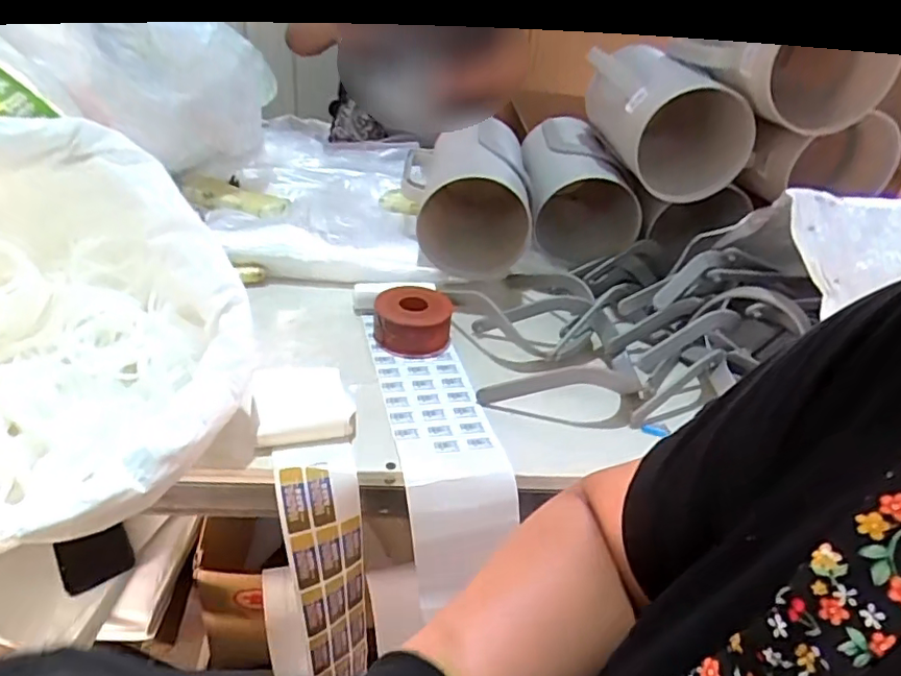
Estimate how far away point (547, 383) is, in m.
0.642
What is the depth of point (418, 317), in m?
0.744
